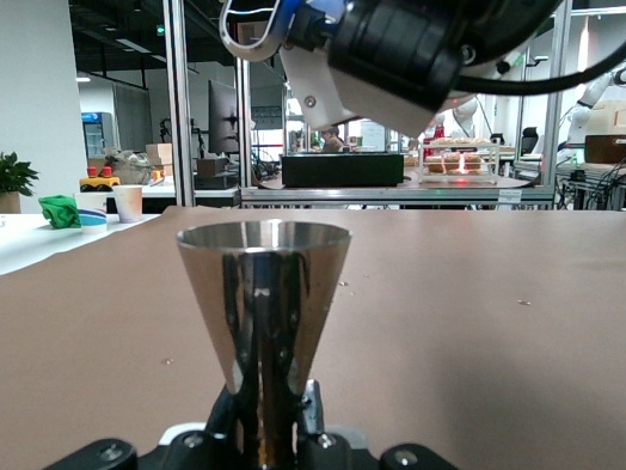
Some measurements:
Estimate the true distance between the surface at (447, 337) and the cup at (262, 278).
about 13.7 in
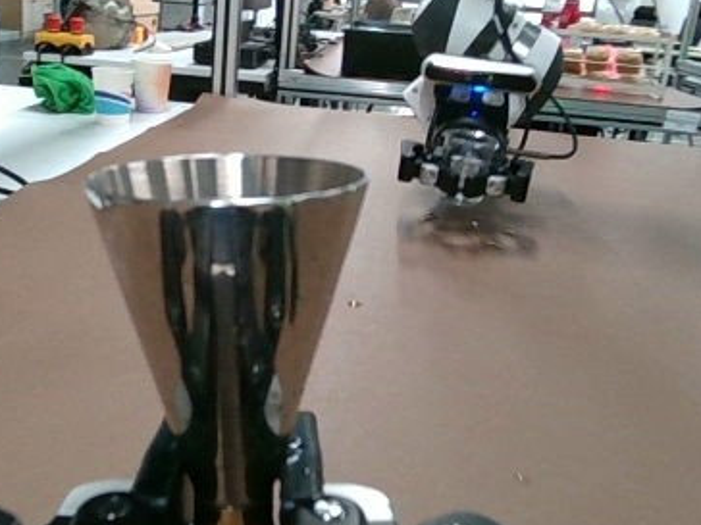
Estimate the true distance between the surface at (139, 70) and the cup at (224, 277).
about 47.9 in
